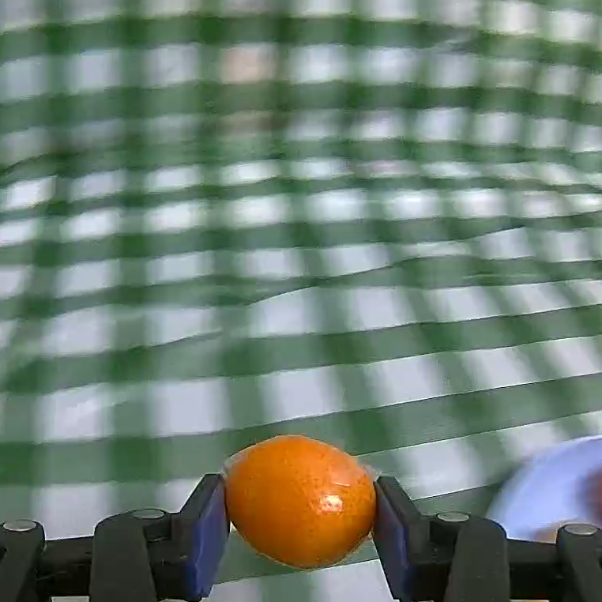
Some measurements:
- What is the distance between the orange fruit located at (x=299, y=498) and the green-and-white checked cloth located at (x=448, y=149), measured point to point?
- I'd say 48.1cm.
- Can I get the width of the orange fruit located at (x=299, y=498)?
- roughly 3.8cm
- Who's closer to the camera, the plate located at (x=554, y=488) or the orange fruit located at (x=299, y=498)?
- The orange fruit, it seems.
